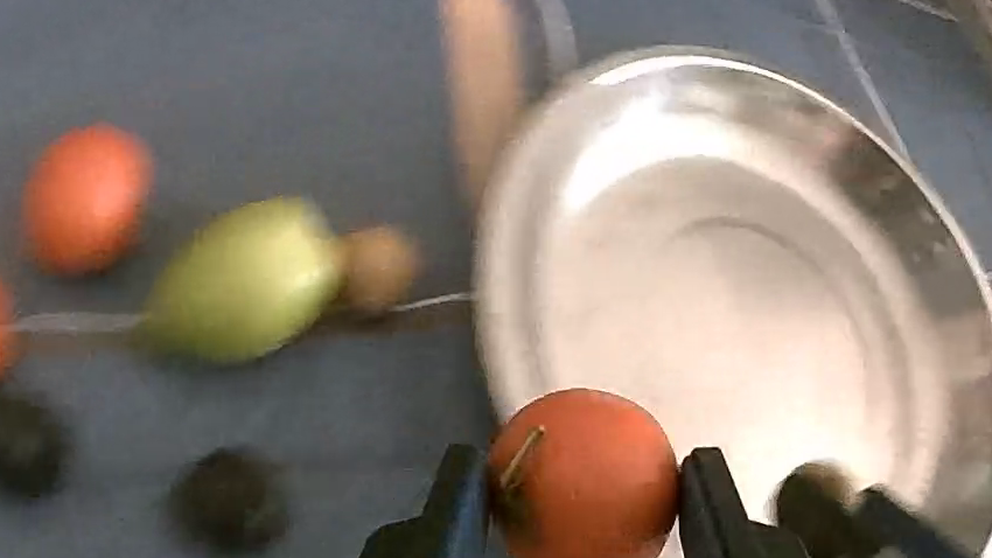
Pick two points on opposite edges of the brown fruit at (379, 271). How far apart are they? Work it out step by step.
Real size ≈ 2.4 cm
Edge pixels: (379, 313), (381, 226)
Size in pixels = √((381 - 379)² + (313 - 226)²) = 87 px
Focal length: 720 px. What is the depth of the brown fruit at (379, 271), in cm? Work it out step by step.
Distance = focal length × real size / size in pixels = 720 × 2.4 / 87 = 19.9 cm
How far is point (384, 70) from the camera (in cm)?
24.0
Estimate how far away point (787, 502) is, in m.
0.17
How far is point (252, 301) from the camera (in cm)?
16.3
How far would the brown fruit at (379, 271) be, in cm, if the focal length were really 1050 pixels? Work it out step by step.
Distance = focal length × real size / size in pixels = 1050 × 2.4 / 87 = 29.0 cm
